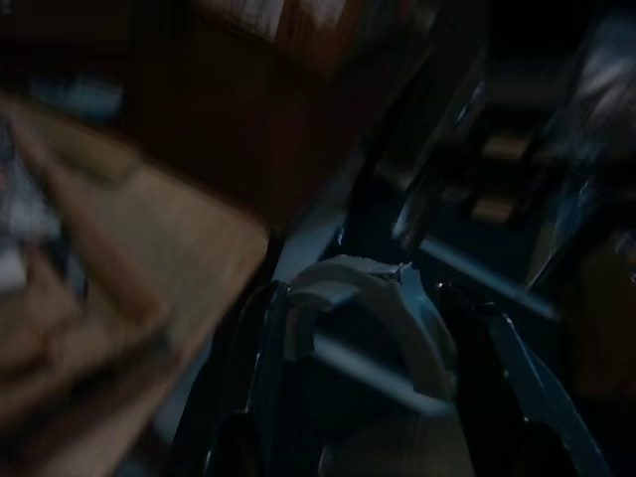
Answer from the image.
[INFO] the spot at pixel (85, 271) depth (from camera): 24.7 cm
[INFO] the spot at pixel (264, 382) → the spot at pixel (400, 319) length: 3.2 cm
[INFO] distance the spot at pixel (39, 253) to the spot at pixel (225, 234): 13.6 cm
